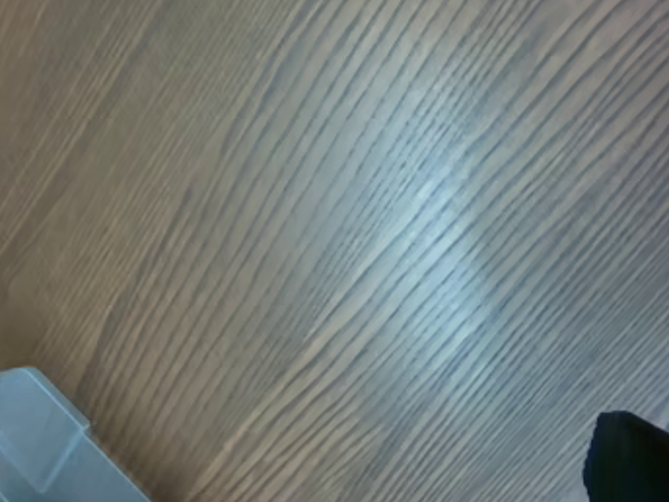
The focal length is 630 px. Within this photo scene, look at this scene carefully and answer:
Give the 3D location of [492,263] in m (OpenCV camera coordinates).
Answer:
(0.085, 0.006, 0.352)

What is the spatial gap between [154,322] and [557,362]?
250 mm

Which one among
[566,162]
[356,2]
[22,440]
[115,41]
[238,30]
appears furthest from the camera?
[22,440]

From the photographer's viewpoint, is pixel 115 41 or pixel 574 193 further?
pixel 115 41

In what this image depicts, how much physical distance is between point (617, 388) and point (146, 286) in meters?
0.287

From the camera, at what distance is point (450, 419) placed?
0.368 meters

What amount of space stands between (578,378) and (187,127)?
0.271 m

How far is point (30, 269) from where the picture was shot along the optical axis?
0.450 m

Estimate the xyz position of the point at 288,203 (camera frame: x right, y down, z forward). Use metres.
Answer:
(-0.028, -0.029, 0.383)

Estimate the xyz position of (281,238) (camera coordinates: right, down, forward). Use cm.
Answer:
(-3.3, -0.8, 38.7)

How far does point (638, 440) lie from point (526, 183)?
0.270 meters

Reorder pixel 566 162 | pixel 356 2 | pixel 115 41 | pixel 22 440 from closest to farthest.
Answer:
1. pixel 566 162
2. pixel 356 2
3. pixel 115 41
4. pixel 22 440

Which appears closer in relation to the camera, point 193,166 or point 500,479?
point 500,479

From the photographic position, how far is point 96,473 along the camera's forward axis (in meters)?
0.447

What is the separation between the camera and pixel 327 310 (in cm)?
38.3

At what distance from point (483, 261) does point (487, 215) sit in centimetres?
2.6

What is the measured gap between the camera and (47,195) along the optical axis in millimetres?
438

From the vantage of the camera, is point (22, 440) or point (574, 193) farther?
point (22, 440)

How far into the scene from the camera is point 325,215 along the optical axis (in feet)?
1.238

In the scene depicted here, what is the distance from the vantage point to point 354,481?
15.34 inches

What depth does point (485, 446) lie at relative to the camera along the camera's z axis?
364 mm

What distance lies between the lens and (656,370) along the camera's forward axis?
33.4 cm

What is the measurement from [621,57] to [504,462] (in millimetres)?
222
